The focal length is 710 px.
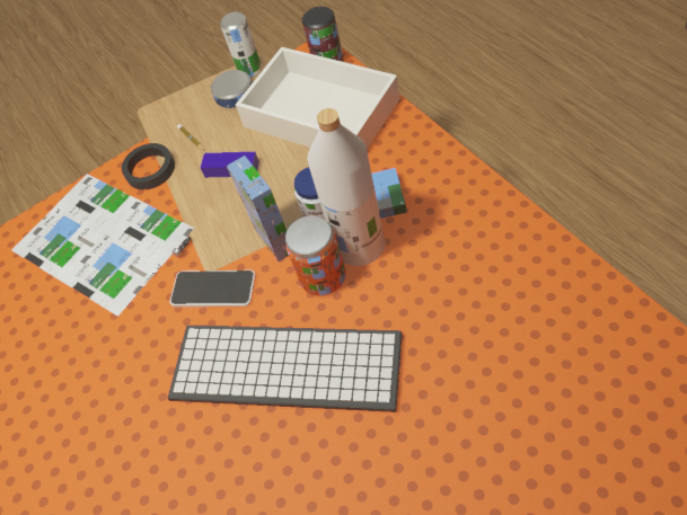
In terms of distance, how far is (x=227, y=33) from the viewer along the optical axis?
1.41 metres

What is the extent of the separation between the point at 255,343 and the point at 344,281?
18.1cm

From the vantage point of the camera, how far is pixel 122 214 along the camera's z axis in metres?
1.35

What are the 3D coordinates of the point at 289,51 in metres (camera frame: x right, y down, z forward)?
(-0.111, -0.420, 1.439)

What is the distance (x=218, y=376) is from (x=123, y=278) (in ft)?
0.96

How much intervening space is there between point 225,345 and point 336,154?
366 millimetres

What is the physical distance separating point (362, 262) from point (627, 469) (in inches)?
19.82

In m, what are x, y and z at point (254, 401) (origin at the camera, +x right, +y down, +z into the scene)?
(-0.136, 0.219, 1.073)

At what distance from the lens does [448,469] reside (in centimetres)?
98.3

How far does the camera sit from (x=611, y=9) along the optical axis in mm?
2336

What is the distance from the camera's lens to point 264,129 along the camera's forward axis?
4.572 ft

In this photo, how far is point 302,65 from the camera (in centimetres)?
145.2

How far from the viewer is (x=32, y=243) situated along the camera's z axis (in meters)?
1.34

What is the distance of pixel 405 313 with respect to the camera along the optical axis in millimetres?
1130

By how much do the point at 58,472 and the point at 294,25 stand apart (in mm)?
1910

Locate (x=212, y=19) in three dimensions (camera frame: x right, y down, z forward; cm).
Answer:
(-49.5, -89.7, 266.0)

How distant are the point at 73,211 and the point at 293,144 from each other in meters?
0.45

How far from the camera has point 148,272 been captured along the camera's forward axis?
1260 millimetres
